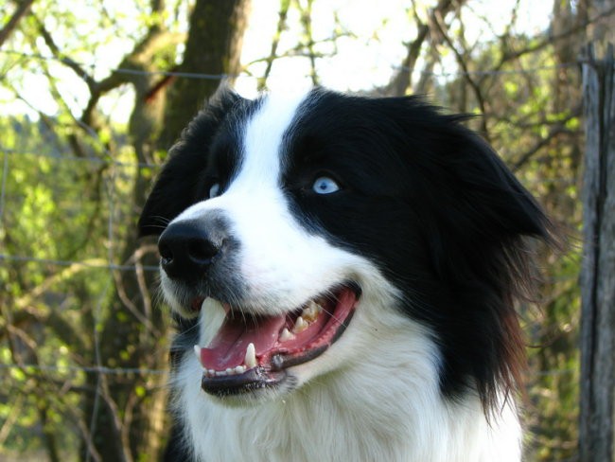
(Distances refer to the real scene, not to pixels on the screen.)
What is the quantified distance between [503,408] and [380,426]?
17.1 inches

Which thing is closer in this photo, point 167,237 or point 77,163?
point 167,237

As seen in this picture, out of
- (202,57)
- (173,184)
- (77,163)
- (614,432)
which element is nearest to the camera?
(173,184)

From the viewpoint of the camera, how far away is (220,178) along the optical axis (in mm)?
2777

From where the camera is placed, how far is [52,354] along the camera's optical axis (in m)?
7.26

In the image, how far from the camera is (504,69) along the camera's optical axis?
603 cm

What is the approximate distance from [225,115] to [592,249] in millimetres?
1971

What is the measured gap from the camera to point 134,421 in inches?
208

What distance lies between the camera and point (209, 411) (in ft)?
9.00

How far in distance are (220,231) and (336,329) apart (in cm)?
53

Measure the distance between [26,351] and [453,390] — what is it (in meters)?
4.51

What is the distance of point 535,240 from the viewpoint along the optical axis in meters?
2.81

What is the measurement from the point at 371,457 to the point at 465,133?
3.80ft

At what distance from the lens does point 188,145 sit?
322cm

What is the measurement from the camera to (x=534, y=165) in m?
6.02

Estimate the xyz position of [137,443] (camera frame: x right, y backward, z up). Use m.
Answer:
(-1.16, -5.26, -1.45)

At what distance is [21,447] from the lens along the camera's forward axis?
8500 mm

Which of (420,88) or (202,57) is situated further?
(420,88)

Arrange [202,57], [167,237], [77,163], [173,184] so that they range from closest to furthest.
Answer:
1. [167,237]
2. [173,184]
3. [202,57]
4. [77,163]

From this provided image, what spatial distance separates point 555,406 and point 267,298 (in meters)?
5.13

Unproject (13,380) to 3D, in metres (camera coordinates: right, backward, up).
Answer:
(-2.29, -6.01, -1.16)

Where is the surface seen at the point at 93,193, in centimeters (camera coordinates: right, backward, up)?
(-180, -646, 31)

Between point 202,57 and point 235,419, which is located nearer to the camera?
point 235,419
